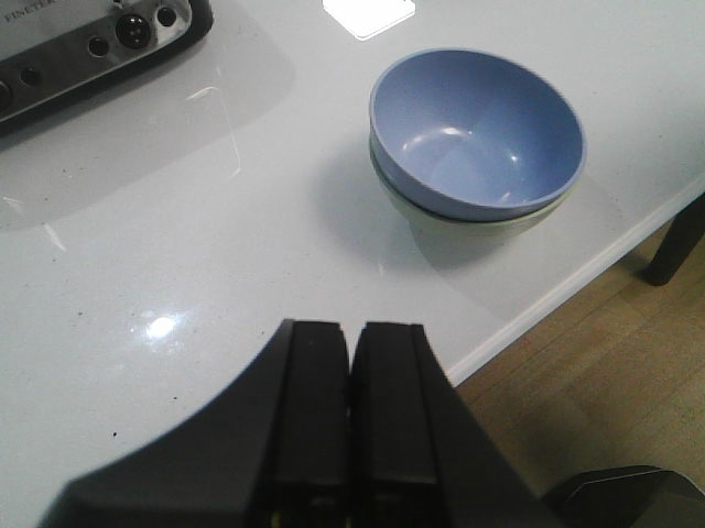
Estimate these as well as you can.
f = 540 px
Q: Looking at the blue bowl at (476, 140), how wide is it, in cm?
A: 13.3 cm
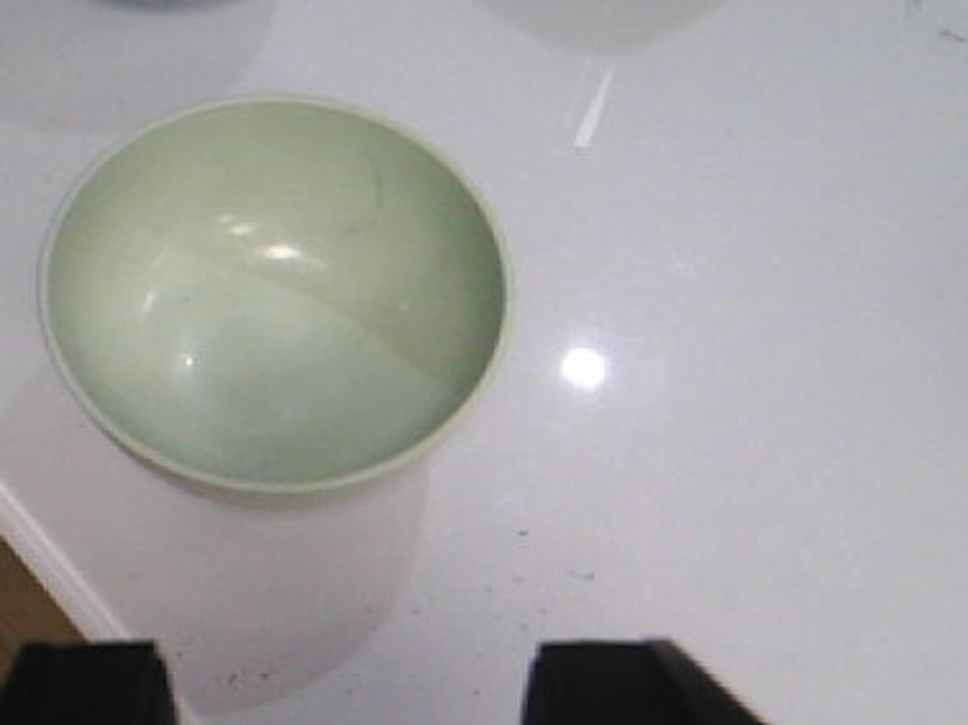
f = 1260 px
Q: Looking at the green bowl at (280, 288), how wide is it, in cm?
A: 12.7 cm
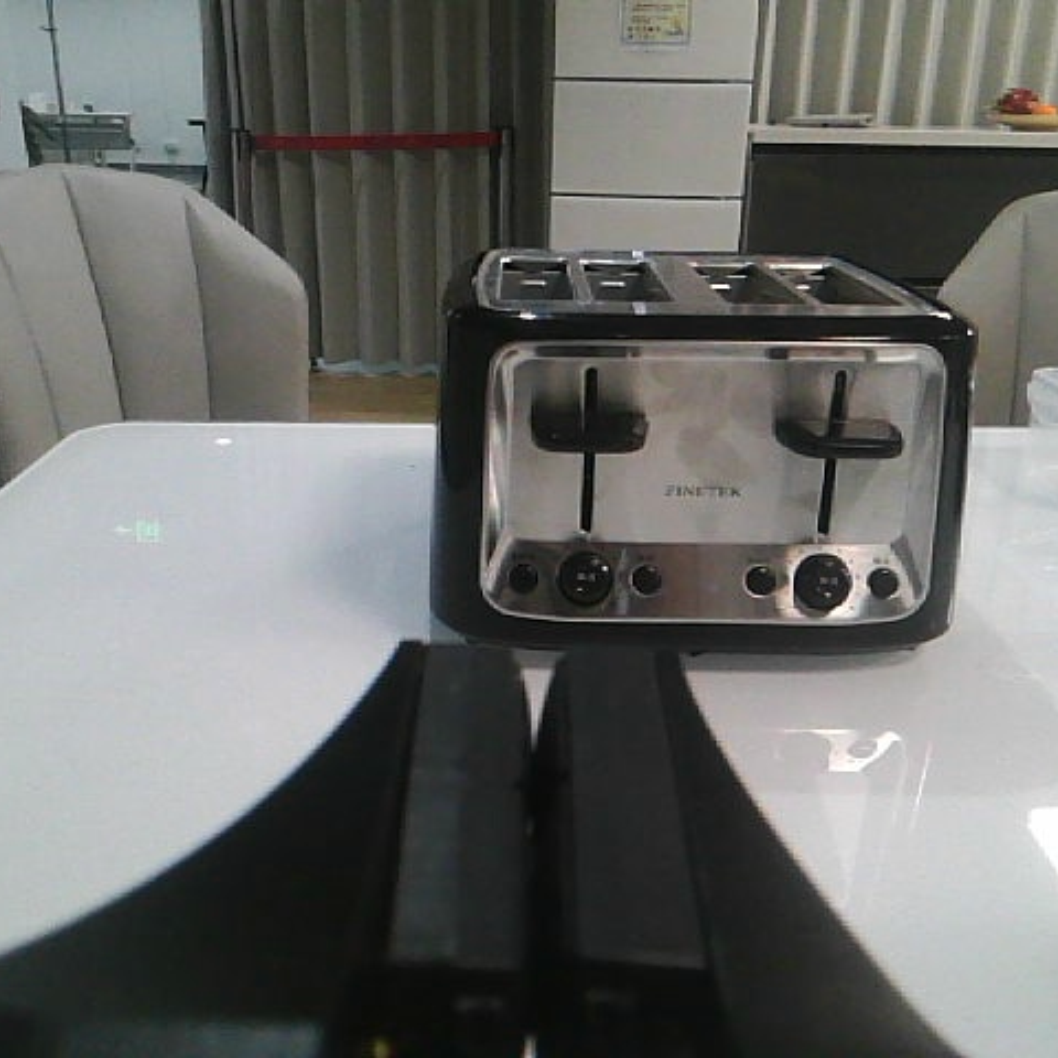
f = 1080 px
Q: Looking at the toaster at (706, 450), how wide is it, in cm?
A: 25.0 cm
